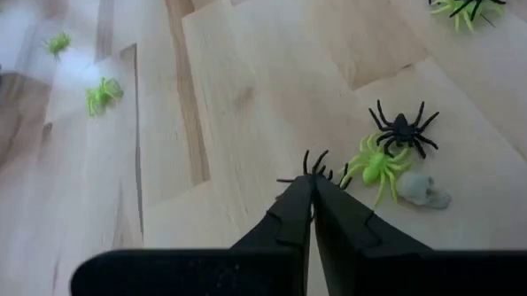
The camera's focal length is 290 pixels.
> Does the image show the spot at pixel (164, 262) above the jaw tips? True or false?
false
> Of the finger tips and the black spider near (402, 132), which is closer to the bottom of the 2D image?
the finger tips
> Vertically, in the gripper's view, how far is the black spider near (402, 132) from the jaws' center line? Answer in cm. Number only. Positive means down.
-1.4
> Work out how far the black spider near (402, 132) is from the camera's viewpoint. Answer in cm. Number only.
12.9
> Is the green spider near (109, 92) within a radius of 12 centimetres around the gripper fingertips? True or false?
false
